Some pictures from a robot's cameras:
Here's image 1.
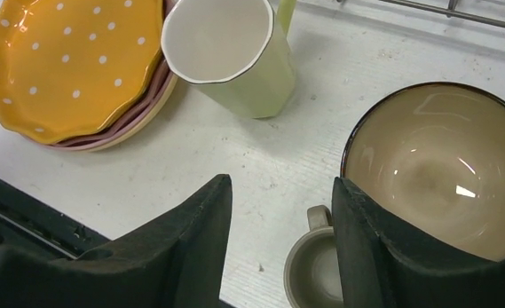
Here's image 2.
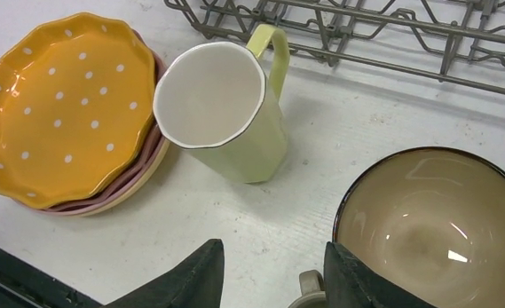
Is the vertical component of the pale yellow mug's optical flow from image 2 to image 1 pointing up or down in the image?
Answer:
up
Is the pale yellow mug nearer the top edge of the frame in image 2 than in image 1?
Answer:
no
